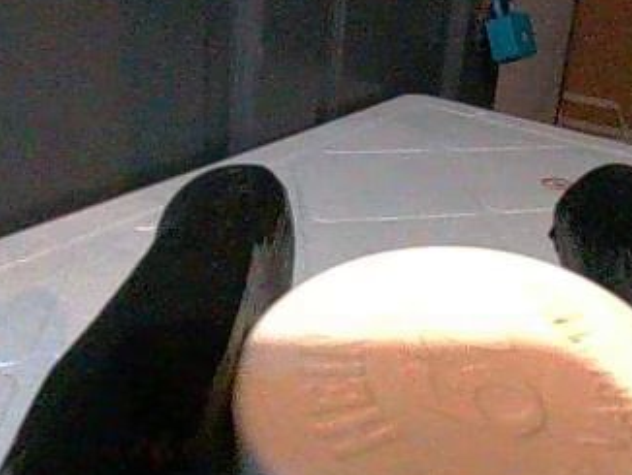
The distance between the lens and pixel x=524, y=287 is 7.7 cm.
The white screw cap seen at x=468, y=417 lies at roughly 6.3 cm from the camera.
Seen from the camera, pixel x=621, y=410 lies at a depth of 6.3 cm.
